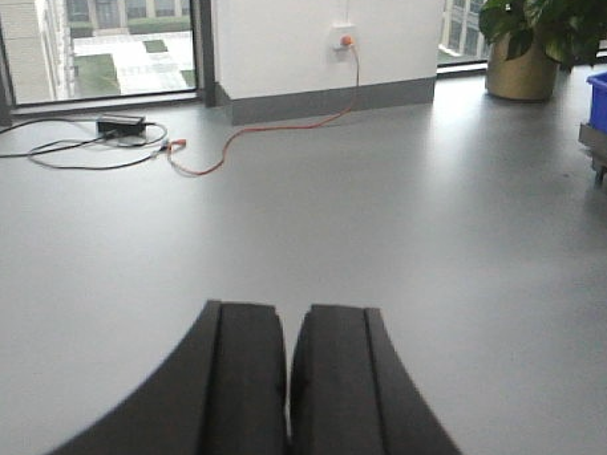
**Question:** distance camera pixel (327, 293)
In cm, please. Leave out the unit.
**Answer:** 169.9

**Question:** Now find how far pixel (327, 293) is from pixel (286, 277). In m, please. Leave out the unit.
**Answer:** 0.123

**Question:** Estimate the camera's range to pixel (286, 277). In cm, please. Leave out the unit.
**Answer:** 174.8

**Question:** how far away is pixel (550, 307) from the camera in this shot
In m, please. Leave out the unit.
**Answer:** 1.666

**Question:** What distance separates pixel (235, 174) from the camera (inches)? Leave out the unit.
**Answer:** 88.3

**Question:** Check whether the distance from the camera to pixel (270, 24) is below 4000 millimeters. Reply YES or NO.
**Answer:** YES

